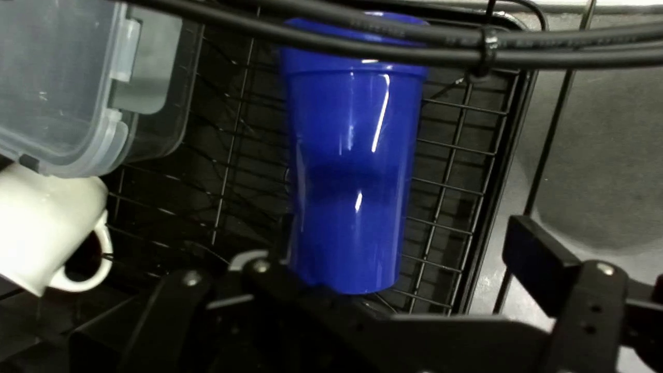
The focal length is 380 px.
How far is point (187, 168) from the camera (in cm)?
34.4
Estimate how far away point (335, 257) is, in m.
0.219
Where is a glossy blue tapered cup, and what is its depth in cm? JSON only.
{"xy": [354, 156], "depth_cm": 20.9}
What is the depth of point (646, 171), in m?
0.270
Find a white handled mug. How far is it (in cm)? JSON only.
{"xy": [46, 223], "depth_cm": 29.1}
